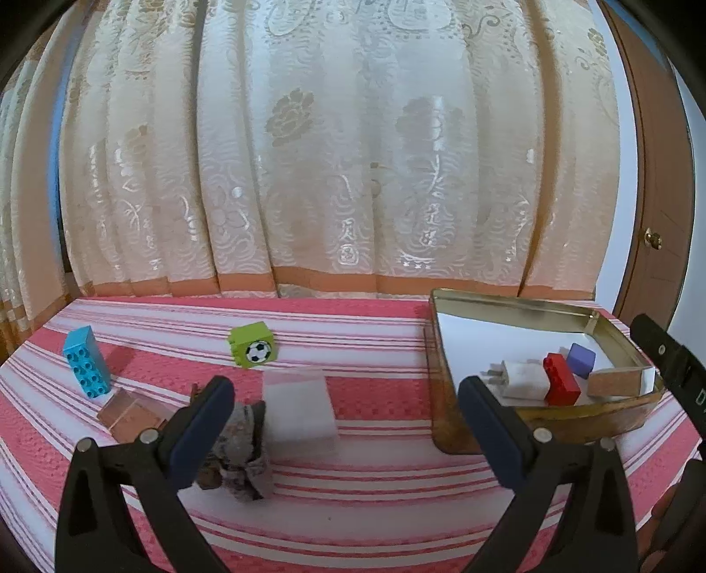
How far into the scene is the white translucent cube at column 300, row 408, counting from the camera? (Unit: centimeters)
around 18.2 cm
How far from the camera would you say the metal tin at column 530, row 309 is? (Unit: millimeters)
around 306 mm
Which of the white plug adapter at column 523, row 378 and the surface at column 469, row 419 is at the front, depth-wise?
the surface at column 469, row 419
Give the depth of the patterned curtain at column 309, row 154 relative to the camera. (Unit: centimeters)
around 31.3 cm
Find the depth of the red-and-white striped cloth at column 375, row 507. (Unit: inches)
around 5.2 in
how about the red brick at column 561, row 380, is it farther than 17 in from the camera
no
